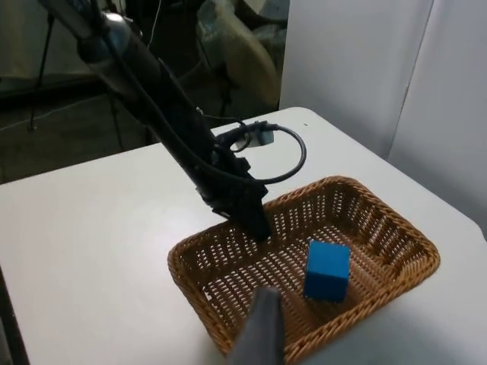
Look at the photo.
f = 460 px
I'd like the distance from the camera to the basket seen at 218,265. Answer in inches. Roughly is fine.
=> 25 in
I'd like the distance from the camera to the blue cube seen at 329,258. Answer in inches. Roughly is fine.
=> 24 in
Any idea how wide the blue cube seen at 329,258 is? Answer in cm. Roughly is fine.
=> 5 cm
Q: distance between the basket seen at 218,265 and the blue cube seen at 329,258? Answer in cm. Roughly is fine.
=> 15 cm
